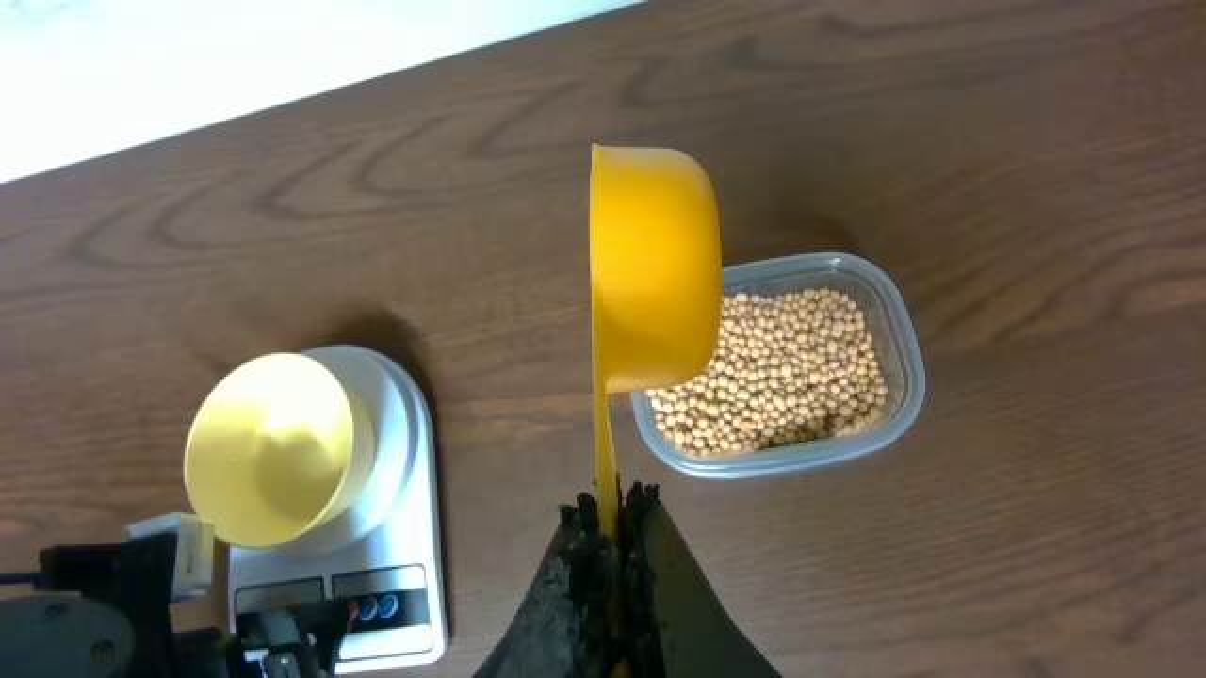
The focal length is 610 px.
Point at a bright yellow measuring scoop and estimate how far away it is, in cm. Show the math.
Position in the image: (654, 225)
Edge pixels: (594, 340), (715, 340)
Size in pixels = 715 - 594 = 121 px
Real size: about 2.2 cm
Depth = focal length * real size / size in pixels = 610 * 2.2 / 121 = 11.1 cm
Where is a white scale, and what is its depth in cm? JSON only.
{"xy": [362, 558], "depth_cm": 40.7}
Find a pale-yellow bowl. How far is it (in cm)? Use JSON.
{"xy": [277, 452], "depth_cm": 41.7}
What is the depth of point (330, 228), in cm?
51.8
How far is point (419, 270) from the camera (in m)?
0.489
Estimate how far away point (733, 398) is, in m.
0.361
